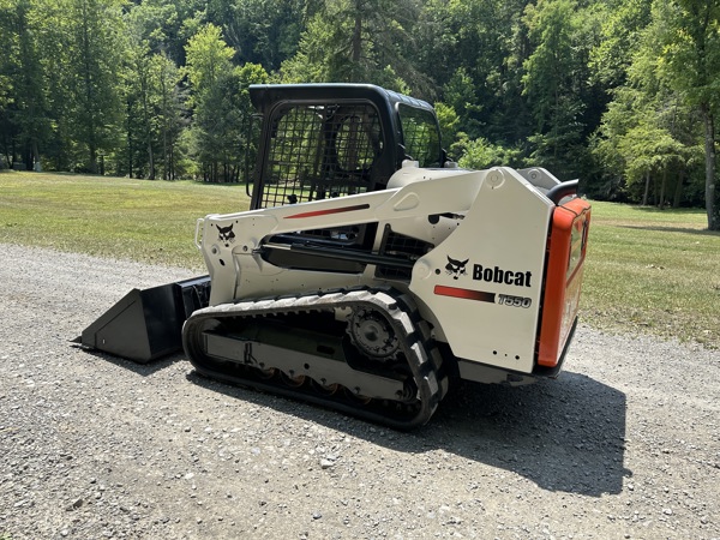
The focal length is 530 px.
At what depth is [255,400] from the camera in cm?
445

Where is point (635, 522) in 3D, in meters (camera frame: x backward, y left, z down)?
(-3.08, -1.59, 1.46)

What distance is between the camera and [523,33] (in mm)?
76062

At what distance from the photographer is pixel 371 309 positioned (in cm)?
397

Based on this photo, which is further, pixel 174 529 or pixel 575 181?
pixel 575 181

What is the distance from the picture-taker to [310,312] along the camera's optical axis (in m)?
4.65

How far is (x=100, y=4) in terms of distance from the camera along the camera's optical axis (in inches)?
2200

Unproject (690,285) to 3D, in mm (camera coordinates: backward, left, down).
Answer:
(-10453, -6502, 295)

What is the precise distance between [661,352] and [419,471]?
4228 mm

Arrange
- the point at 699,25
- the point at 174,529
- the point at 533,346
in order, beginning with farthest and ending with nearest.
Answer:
the point at 699,25 > the point at 533,346 > the point at 174,529

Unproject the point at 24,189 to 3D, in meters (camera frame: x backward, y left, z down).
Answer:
(-30.69, 19.36, -4.68)

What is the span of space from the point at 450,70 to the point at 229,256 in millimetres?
81657

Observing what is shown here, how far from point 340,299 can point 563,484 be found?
199cm

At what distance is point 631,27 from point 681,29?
3869cm

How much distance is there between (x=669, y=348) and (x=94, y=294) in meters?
7.76

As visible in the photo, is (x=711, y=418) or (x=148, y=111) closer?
(x=711, y=418)

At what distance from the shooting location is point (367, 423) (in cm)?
411

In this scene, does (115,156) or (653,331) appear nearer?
(653,331)

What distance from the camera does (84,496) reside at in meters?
3.08

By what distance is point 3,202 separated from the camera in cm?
2253

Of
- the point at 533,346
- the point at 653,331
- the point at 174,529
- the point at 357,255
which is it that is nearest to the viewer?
the point at 174,529

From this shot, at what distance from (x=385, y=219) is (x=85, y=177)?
151 ft

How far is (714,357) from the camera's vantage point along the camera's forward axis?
6180mm
